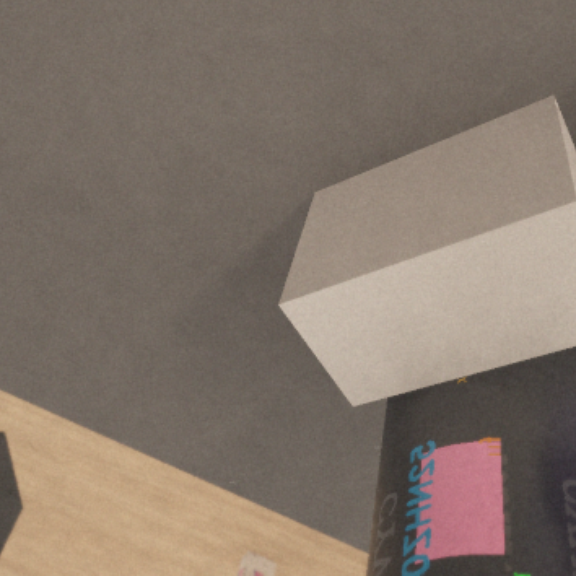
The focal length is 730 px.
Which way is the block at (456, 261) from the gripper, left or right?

right

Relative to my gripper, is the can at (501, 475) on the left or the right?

right

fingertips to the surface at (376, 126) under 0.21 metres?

yes

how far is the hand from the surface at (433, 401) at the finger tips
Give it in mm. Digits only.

50

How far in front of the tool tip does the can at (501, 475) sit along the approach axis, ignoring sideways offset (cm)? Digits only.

1.8

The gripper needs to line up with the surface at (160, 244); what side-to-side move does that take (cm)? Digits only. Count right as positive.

-5.3

